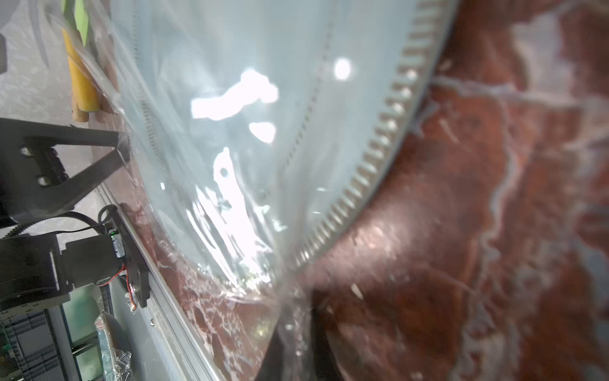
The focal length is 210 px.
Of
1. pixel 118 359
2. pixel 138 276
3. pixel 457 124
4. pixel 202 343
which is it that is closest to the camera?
pixel 457 124

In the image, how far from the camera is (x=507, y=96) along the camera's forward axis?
0.047 m

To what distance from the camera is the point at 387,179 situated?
0.216ft

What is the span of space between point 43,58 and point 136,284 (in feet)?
1.574

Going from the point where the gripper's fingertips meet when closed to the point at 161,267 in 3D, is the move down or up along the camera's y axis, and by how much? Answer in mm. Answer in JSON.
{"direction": "down", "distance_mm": 31}

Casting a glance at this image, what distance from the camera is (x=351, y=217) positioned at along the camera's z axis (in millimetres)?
74

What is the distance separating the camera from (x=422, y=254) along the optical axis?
6.3 centimetres

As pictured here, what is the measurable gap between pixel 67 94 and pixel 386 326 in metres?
0.694

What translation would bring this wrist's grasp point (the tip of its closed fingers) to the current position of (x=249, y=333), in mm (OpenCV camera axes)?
(-31, 33, 40)

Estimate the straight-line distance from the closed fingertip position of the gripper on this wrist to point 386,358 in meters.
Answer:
0.037

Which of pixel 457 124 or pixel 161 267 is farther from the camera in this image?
pixel 161 267

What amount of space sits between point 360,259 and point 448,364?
3.6cm

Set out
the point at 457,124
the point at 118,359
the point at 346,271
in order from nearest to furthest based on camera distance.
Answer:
the point at 457,124
the point at 346,271
the point at 118,359

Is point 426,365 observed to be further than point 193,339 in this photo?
No

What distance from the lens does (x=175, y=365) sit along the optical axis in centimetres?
25.0

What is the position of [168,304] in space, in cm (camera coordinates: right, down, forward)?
(-14.9, 12.2, 24.9)

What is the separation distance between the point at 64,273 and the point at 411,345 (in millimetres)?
408

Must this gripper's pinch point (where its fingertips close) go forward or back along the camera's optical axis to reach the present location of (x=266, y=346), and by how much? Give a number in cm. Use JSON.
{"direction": "back", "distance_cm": 2.5}

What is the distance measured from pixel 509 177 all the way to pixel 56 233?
466 mm

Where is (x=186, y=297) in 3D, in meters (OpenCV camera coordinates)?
(-0.107, 0.094, 0.205)

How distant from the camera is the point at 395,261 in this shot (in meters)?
0.068

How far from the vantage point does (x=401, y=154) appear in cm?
6.2

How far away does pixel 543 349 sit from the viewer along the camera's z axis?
4.9 cm

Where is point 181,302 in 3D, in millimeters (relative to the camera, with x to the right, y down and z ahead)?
(-118, 105, 217)

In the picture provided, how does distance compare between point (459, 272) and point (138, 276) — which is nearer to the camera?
point (459, 272)

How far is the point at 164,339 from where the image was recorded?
0.873 ft

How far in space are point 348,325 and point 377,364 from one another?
0.015m
